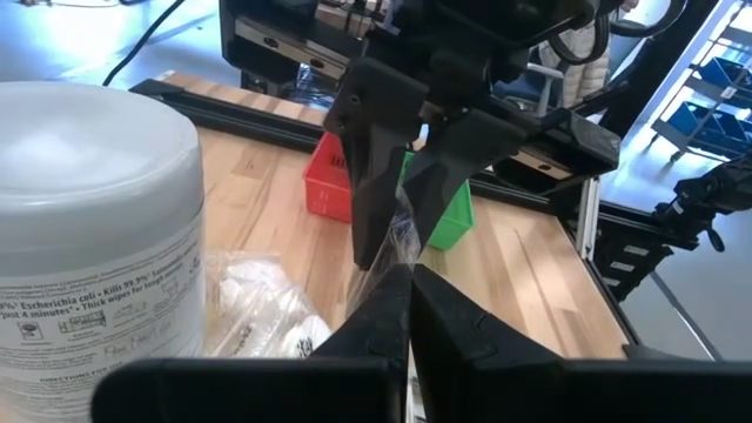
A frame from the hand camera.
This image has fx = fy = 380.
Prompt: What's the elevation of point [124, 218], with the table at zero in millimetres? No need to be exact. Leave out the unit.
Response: 206

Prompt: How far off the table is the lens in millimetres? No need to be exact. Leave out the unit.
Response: 312

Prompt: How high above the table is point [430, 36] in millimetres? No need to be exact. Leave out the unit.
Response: 284

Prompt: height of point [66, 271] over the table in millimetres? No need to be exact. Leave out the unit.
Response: 188

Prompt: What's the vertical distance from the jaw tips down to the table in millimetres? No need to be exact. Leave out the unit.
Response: 236

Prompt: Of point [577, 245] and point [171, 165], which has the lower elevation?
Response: point [577, 245]

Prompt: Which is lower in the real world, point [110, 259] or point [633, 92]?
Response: point [110, 259]

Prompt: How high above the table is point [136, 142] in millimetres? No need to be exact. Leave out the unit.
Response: 217

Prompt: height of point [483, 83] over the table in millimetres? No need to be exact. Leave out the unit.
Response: 273

